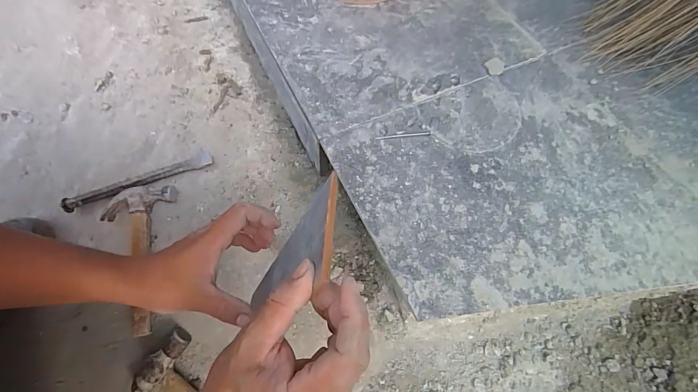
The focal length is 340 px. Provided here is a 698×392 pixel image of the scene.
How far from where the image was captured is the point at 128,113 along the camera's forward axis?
624 mm

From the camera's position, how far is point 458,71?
532 mm

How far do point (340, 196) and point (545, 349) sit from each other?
396 mm

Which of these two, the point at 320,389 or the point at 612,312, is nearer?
the point at 320,389

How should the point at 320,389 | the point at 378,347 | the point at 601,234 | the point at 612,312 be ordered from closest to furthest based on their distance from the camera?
the point at 320,389
the point at 601,234
the point at 378,347
the point at 612,312

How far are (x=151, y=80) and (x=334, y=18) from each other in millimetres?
378

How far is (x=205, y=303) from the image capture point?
28.6 centimetres

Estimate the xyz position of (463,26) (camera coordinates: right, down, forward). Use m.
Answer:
(0.196, -0.290, 0.580)

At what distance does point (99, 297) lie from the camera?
0.286m

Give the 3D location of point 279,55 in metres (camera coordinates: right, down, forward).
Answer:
(-0.109, -0.221, 0.537)

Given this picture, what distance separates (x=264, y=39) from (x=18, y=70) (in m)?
0.551

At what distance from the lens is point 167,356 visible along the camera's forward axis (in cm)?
47.0

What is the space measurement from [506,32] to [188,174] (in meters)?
0.585

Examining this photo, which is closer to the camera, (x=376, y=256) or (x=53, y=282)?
(x=53, y=282)

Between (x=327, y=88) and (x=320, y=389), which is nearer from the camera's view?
(x=320, y=389)

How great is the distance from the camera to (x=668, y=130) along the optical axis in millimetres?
493

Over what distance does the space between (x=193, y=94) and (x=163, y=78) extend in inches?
3.25

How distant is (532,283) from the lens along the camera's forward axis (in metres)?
0.383

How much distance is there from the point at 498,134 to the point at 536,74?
149mm

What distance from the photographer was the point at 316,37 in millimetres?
554

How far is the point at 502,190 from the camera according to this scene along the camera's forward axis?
0.436m

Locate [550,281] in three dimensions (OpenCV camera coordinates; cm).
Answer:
(22.8, 9.7, 38.5)

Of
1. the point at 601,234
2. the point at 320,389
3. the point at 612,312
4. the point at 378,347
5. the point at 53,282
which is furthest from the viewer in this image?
the point at 612,312
